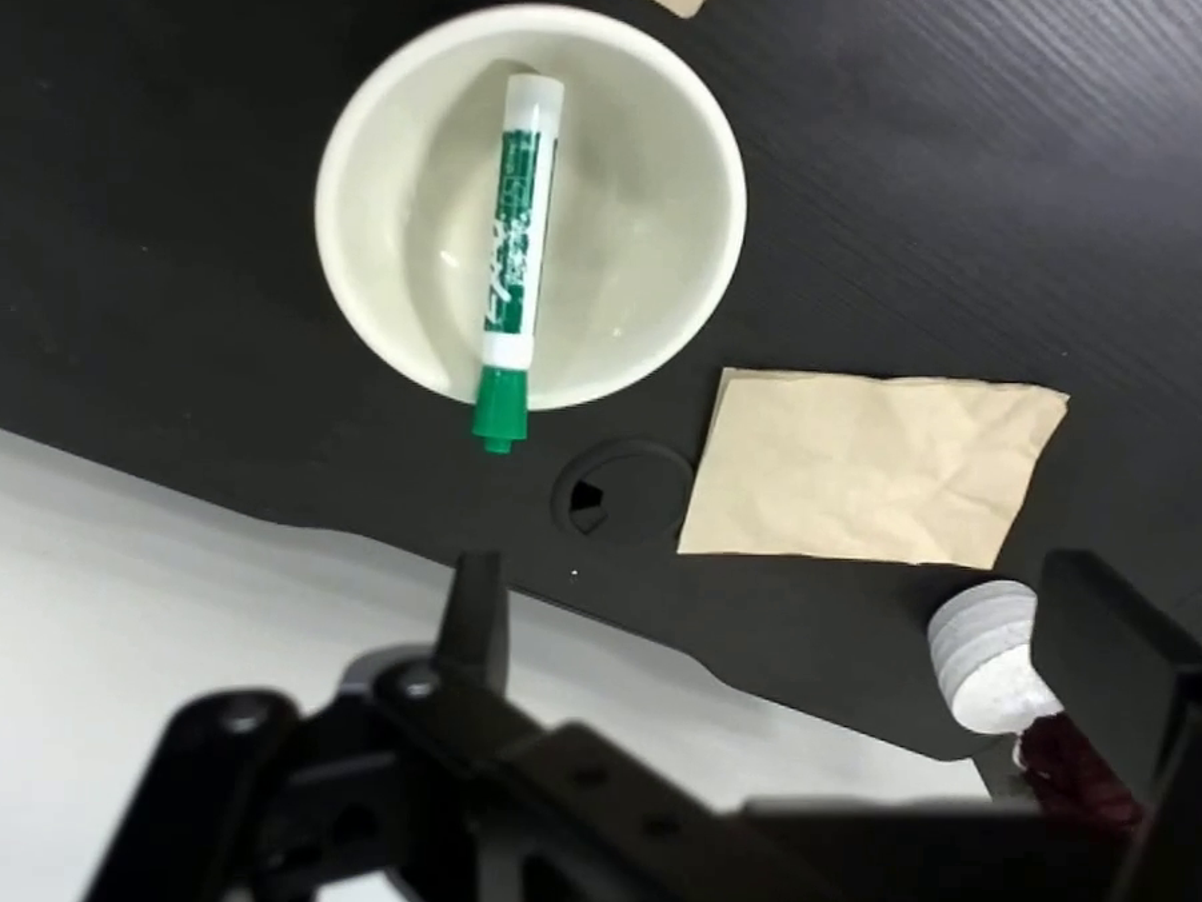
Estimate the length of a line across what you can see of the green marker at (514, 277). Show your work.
Actual size: about 12.3 cm
Edge pixels: (495, 453), (537, 75)
Size in the image = sqrt((537 - 495)^2 + (453 - 75)^2) = 380 px
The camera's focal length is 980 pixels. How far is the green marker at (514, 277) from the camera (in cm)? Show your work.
Depth = focal length * actual size / size in the image = 980 * 12.3 / 380 = 31.7 cm
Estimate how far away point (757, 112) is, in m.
0.35
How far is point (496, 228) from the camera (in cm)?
31.8
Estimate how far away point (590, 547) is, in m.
0.48
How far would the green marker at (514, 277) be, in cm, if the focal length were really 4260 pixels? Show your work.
Depth = focal length * actual size / size in the image = 4260 * 12.3 / 380 = 137.9 cm
